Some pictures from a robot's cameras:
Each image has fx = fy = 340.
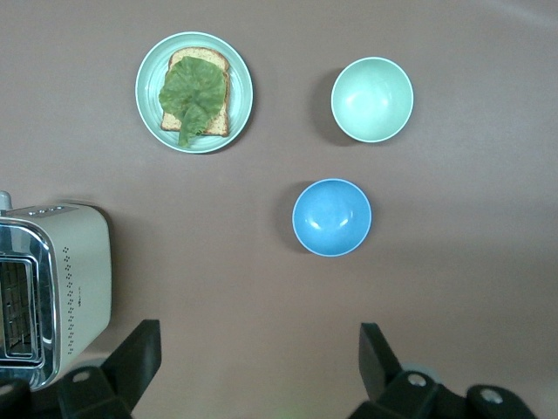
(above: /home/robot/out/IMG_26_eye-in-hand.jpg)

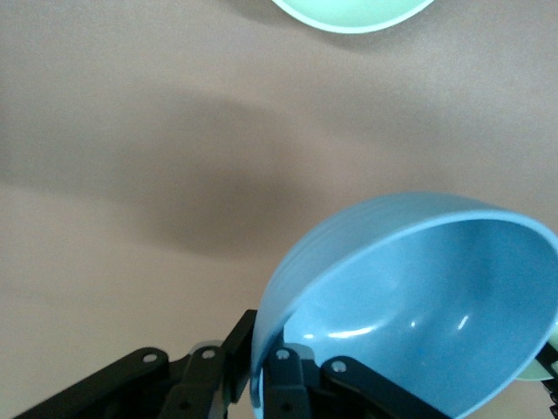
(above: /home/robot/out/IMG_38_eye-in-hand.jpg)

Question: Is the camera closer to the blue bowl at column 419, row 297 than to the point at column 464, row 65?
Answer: Yep

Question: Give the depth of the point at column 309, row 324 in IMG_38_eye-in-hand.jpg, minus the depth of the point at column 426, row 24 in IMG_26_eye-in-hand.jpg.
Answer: -16.1 inches

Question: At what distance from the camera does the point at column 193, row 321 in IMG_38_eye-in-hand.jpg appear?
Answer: 13.7 inches

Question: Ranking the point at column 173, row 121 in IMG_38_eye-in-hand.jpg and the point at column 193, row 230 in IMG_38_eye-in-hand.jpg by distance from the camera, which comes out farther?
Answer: The point at column 193, row 230 in IMG_38_eye-in-hand.jpg

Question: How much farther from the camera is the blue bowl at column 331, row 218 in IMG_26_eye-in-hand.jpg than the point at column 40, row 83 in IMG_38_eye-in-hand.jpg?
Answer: 15.2 inches

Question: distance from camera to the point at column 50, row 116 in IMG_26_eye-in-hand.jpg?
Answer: 23.5 inches

